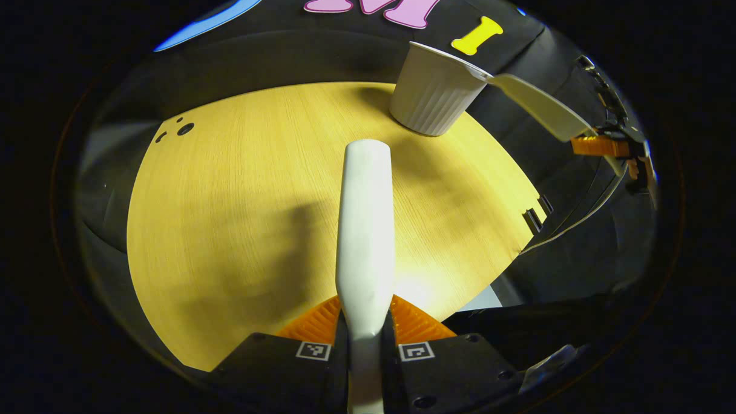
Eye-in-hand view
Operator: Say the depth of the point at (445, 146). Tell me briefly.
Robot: 457 mm from the camera.
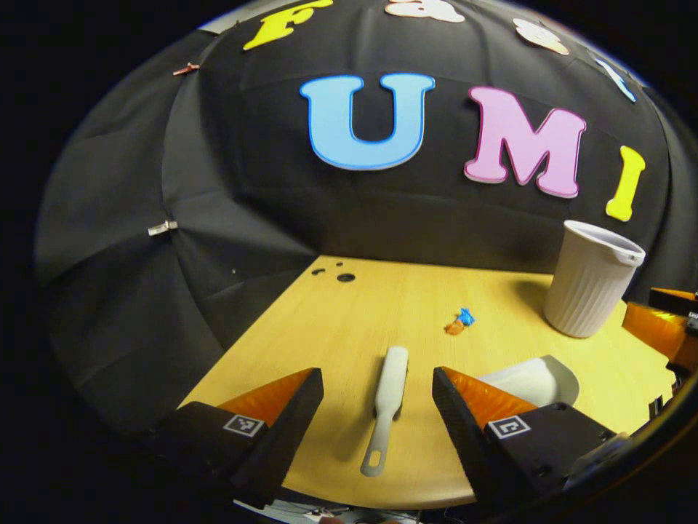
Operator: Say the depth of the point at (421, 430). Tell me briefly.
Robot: 213 mm from the camera.
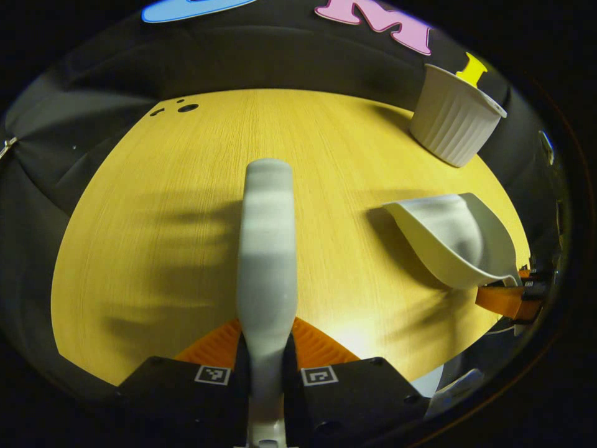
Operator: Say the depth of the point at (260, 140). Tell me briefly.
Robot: 299 mm from the camera.
